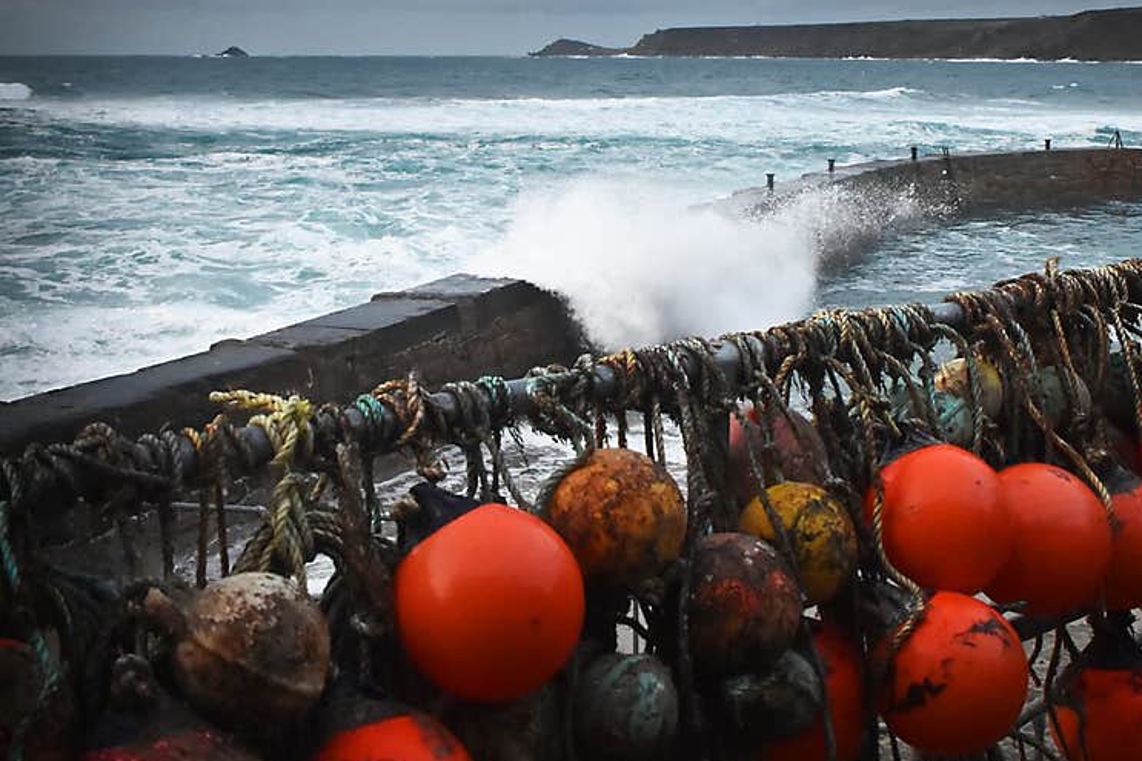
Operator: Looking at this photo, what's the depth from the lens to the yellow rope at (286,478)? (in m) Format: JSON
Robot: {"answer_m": 2.07}
